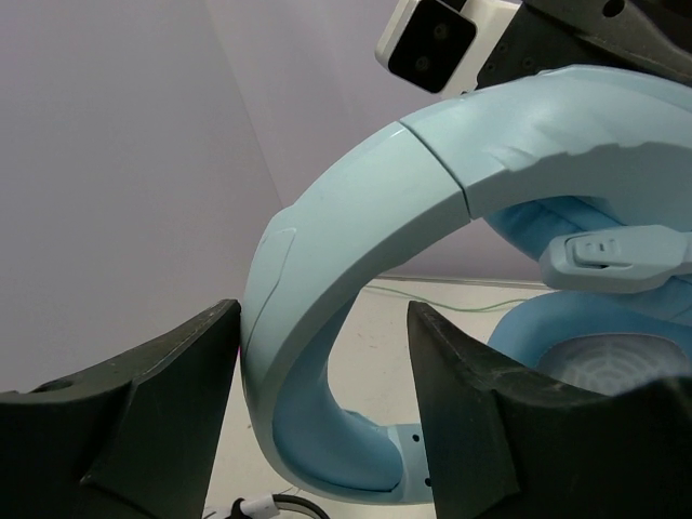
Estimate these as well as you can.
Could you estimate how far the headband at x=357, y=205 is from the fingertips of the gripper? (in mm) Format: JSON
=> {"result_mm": 61}
